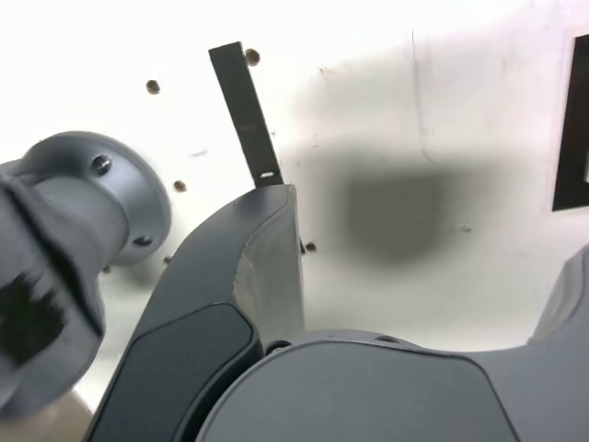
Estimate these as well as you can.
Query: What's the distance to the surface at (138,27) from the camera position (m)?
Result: About 0.199 meters.
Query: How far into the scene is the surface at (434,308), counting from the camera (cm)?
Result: About 29.1 centimeters.
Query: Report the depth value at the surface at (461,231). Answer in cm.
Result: About 25.1 centimeters.
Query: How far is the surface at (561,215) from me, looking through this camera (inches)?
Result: About 9.4 inches.
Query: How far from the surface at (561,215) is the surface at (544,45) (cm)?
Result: About 11.2 centimeters.
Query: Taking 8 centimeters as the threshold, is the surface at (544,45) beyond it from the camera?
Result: Yep.
